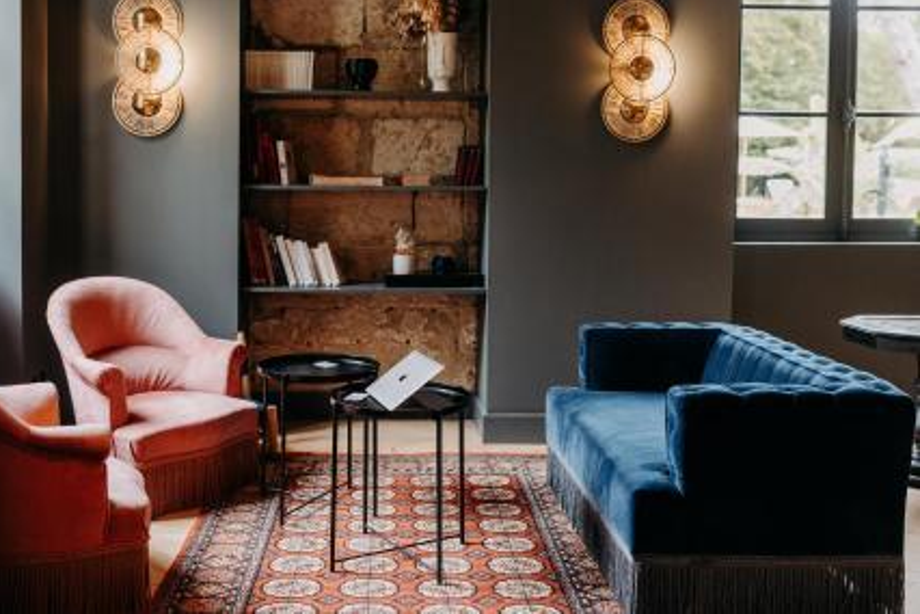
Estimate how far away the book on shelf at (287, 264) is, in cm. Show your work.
Opposite edges: (280, 234), (291, 287)
True span: about 26.5 cm
Span in pixels = sqrt((291 - 280)^2 + (287 - 234)^2) = 54 px
Focal length: about 1120 px
Depth = focal length * true span / span in pixels = 1120 * 26.5 / 54 = 549.6 cm
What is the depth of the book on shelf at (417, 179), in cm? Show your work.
Opposite edges: (400, 179), (431, 179)
True span: about 16.2 cm
Span in pixels = 431 - 400 = 31 px
Depth = focal length * true span / span in pixels = 1120 * 16.2 / 31 = 585.3 cm
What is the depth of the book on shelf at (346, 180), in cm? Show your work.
Opposite edges: (309, 180), (383, 180)
True span: about 36.6 cm
Span in pixels = 383 - 309 = 74 px
Depth = focal length * true span / span in pixels = 1120 * 36.6 / 74 = 553.9 cm
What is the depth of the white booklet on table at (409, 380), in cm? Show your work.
Opposite edges: (376, 402), (432, 357)
True span: about 23.7 cm
Span in pixels = sqrt((432 - 376)^2 + (402 - 357)^2) = 72 px
Depth = focal length * true span / span in pixels = 1120 * 23.7 / 72 = 368.7 cm
